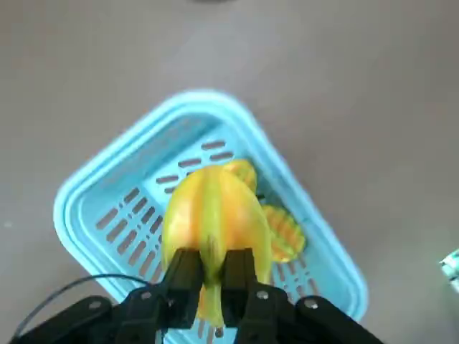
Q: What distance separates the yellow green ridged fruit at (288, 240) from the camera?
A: 42 centimeters
